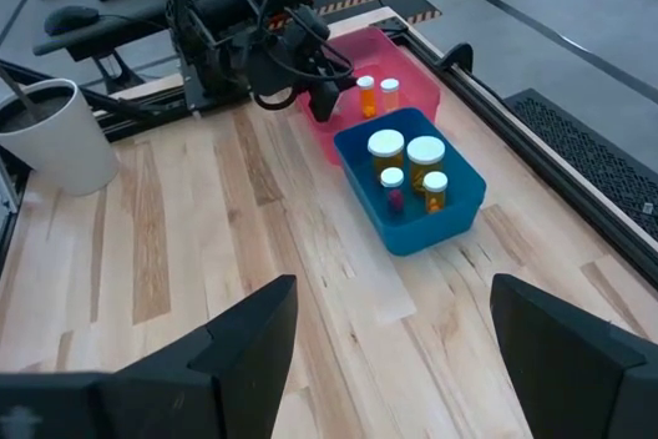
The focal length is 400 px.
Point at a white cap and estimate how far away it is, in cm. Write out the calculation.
Location: (425, 147)
Edge pixels: (408, 150), (444, 150)
Size in the image = 444 - 408 = 36 px
True size: about 4.4 cm
Depth = focal length * true size / size in the image = 400 * 4.4 / 36 = 48.9 cm
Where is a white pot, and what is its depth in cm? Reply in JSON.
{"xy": [62, 146], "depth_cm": 59.4}
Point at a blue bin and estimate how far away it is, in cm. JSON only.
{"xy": [411, 231], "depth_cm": 44.9}
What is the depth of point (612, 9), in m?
2.420
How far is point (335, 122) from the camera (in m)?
0.672
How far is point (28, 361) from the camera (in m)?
0.462
